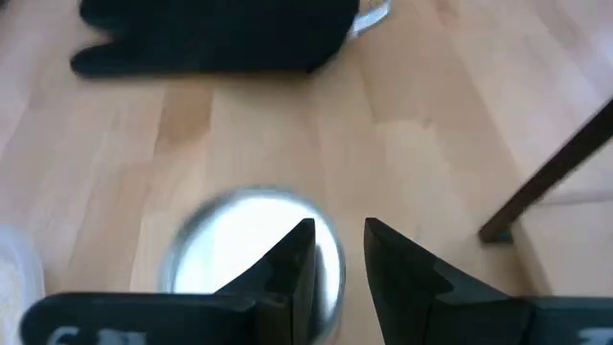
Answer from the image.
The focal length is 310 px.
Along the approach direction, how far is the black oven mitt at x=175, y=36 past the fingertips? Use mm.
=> 245
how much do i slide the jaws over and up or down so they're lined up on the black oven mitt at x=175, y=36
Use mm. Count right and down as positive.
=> -147, -81
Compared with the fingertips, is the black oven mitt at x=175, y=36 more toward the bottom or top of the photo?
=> top
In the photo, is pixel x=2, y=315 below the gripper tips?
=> yes
